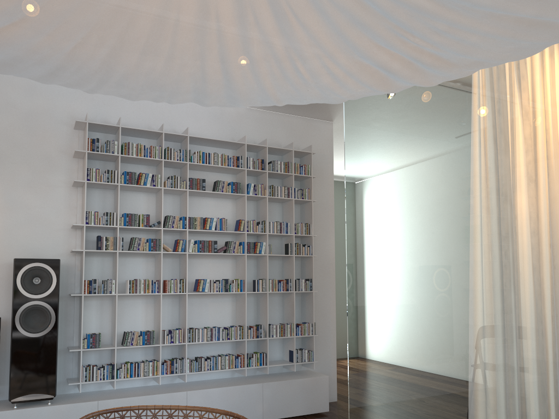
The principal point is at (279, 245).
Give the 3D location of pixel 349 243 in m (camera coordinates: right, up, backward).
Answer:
(0.32, 0.01, -2.19)

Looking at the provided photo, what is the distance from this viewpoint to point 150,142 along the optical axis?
4.07 m

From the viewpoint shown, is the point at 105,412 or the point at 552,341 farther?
the point at 105,412

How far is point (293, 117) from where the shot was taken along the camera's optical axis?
4720 millimetres

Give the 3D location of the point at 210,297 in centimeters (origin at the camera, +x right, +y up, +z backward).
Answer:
(-60, -45, -421)

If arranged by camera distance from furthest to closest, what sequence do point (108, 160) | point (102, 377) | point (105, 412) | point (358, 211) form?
point (108, 160) → point (102, 377) → point (358, 211) → point (105, 412)

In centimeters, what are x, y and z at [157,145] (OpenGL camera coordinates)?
(-103, 84, -406)

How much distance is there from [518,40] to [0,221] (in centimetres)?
373

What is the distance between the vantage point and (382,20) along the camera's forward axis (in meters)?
0.56

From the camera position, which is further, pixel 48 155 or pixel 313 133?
pixel 313 133

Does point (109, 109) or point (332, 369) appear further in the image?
point (332, 369)

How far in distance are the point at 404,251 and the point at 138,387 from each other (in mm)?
2804

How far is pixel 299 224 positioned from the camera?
174 inches

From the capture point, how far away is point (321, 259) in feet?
15.6

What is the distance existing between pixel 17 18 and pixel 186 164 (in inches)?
138

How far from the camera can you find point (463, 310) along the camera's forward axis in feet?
5.23

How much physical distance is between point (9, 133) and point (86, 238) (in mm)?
944

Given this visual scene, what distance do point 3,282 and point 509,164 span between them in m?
3.43

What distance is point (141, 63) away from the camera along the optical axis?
66 cm

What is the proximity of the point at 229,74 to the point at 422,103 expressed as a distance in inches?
50.9

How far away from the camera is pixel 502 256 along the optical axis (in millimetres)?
1469

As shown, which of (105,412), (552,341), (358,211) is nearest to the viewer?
(552,341)

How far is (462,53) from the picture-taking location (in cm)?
64
